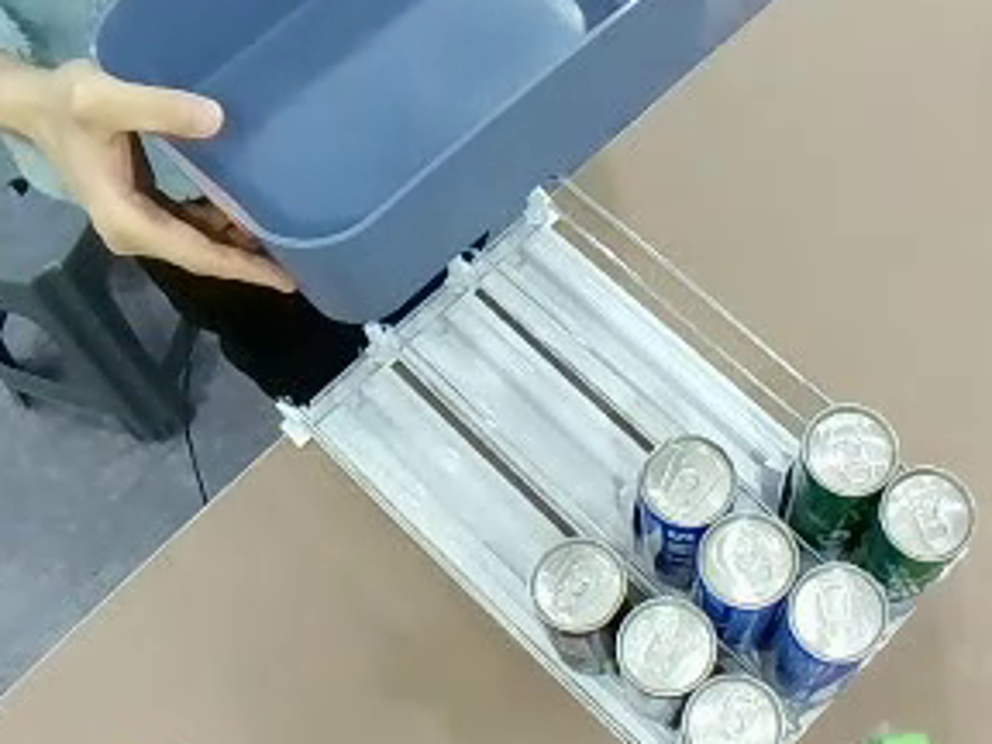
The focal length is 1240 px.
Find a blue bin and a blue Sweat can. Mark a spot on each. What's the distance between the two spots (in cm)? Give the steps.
Blue bin: at (449, 5), depth ~ 69.4 cm
Blue Sweat can: at (749, 556), depth ~ 61.9 cm
Gap across the image ~ 34.4 cm
Depth gap = 69.4 - 61.9 = 7.5 cm
Straight-line distance = sqrt(gap across the image**2 + depth gap**2) = sqrt(34.4**2 + 7.5**2) = 35.2 cm
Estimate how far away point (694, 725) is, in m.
0.606
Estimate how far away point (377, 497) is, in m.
0.797
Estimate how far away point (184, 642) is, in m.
0.769
